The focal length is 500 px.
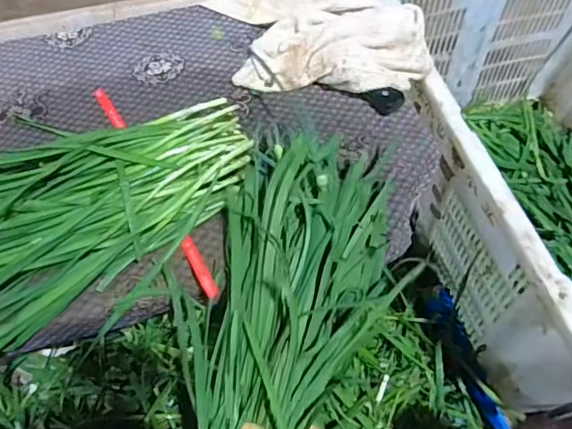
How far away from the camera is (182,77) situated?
0.663 m

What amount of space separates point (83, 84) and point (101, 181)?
219 mm

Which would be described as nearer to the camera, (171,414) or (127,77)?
(171,414)

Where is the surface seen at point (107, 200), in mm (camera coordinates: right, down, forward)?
(-181, -14, 487)

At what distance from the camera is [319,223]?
50.1 cm

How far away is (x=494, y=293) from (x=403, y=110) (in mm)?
268

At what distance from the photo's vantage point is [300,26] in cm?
66.7

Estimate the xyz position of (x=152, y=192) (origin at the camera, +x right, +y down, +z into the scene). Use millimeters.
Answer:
(-140, -22, 502)

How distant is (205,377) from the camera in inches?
17.38

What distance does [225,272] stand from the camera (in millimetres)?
497

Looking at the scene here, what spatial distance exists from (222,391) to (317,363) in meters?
0.092

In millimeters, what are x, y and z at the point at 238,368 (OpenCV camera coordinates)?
(-45, 139, 440)

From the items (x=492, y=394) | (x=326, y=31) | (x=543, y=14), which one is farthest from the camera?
(x=543, y=14)

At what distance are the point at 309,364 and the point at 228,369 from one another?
7.6 centimetres

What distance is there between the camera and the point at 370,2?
2.206 feet

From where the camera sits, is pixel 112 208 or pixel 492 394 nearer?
pixel 112 208

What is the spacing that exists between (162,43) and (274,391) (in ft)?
1.653

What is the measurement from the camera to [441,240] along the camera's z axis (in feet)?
2.667

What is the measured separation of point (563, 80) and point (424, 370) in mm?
736

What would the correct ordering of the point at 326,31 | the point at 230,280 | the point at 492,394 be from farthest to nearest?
the point at 492,394, the point at 326,31, the point at 230,280

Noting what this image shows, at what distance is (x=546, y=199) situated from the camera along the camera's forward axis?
95.5 centimetres

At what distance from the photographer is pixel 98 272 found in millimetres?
485
